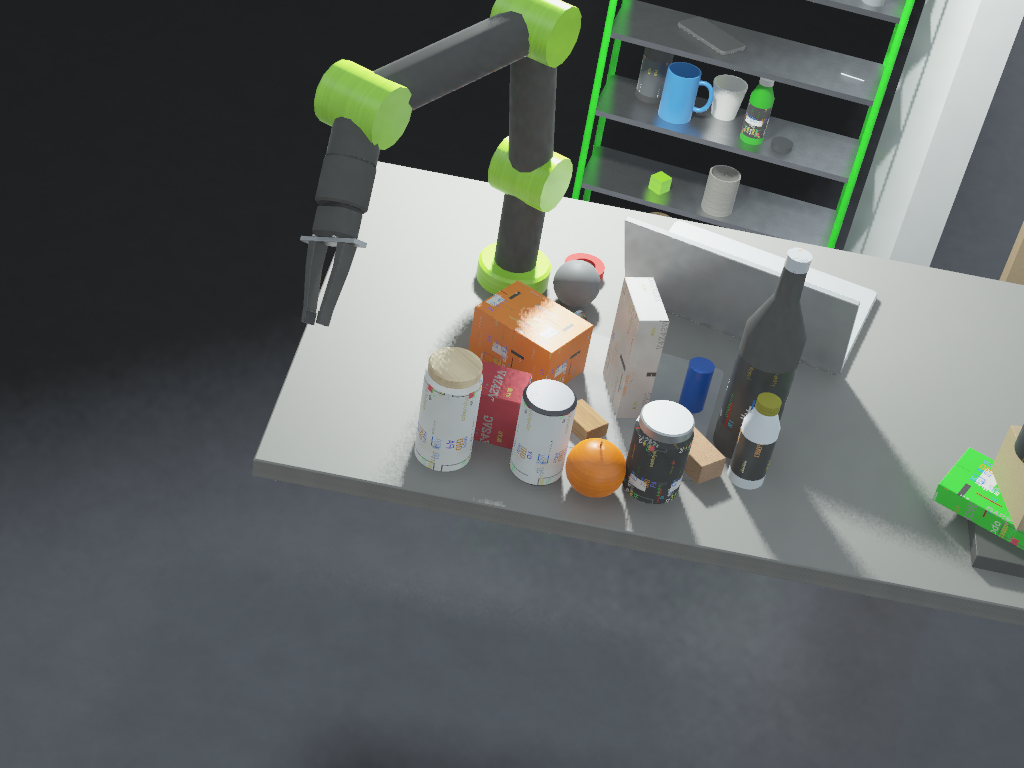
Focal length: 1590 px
Between the can @ <543, 432> and the ball @ <576, 283>, which is at greater depth? The ball.
Along the viewing direction, how far away is the surface at <741, 291>? Report lengths in metres. Approximately 2.12 m.
Does the gap between the lens and the jar @ <448, 409> exceed 3.5 m? No.
So how far away from us is the surface at <504, 390> in this picture? Report lengths in metres. Approximately 1.96 m.
Say which is nearer to the lens: the surface at <936, 359> or the surface at <372, 669>. The surface at <936, 359>.
Quick one: depth of the surface at <537, 360>? Report lengths in metres. Approximately 2.05 m.
Can you tell if the surface at <254, 688> is more than 6 m away from the camera? No.
What is the true 3D distance from the jar @ <448, 409> to the can @ <543, 432>? Report lengths in metres. Approximately 0.12 m.
